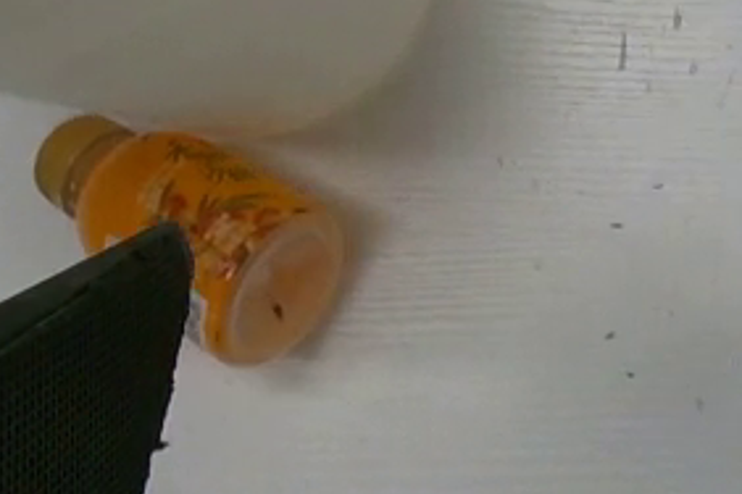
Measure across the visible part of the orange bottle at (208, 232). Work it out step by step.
Real size ≈ 12.5 cm
Endpoints: (74, 118), (317, 324)
Size in pixels = √((317 − 74)² + (324 − 118)²) = 319 px
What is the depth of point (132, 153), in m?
0.377
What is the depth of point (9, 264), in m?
0.428
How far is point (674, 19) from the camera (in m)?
0.411
